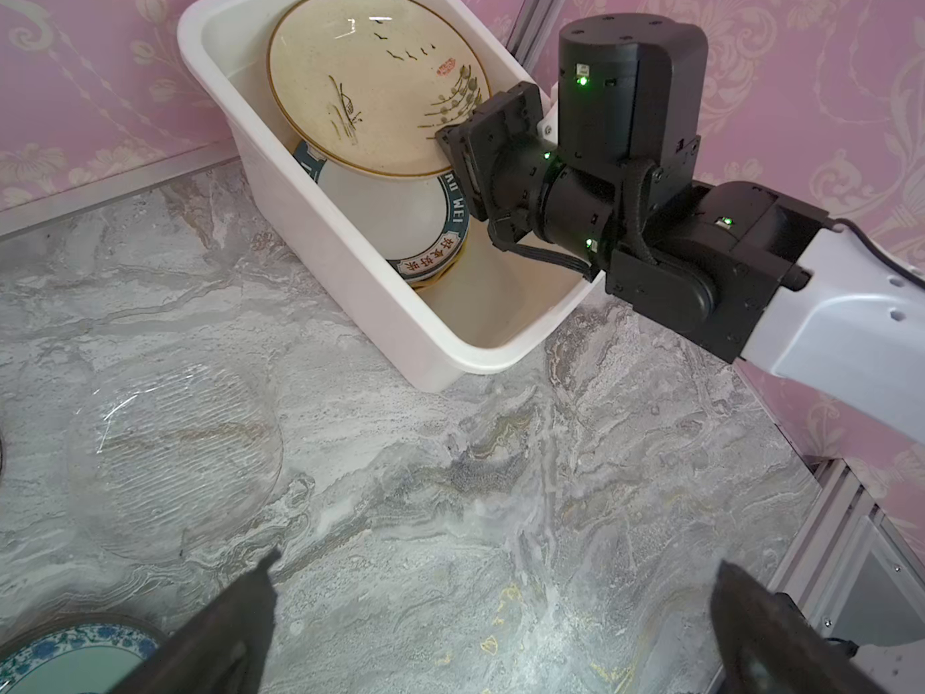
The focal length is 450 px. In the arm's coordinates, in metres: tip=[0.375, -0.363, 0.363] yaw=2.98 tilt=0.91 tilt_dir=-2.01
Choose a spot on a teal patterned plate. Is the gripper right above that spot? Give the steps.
Teal patterned plate: pixel (35, 684)
Spot straight below the gripper: (354, 550)
Gap right in the picture ≈ -0.201 m
Gap up in the picture ≈ -0.075 m
Picture right, in the arm's axes = (cos(yaw), sin(yaw)) = (cos(2.98), sin(2.98)) = (-0.987, 0.161)
Picture up, in the arm's axes = (-sin(yaw), cos(yaw)) = (-0.161, -0.987)
Move = gap right × picture right + gap up × picture up = -0.201 × (-0.987, 0.161) + (-0.075) × (-0.161, -0.987) = (0.210, 0.042) m
New position = tip + move = (0.375, -0.363) + (0.210, 0.042) = (0.585, -0.321) m
Distance to move = √(0.210² + 0.042²) = 0.214 m
Lined up (within 0.02 m)? 0.214 ≥ 0.02, so no
